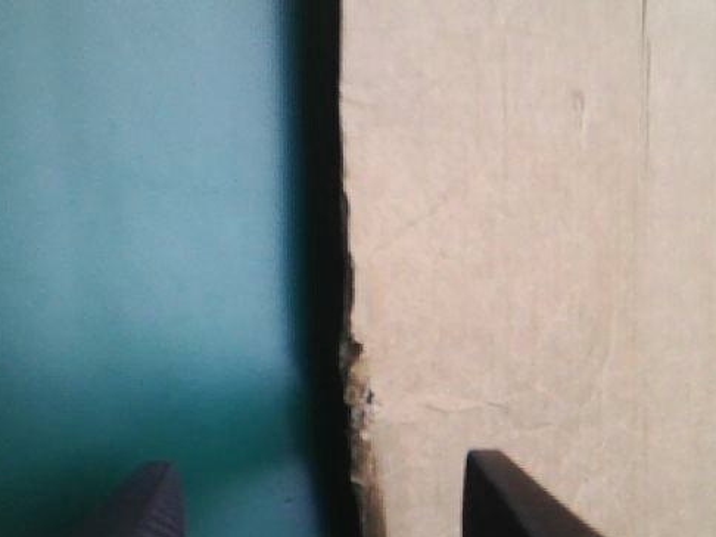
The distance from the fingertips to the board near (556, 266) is 9.1cm.
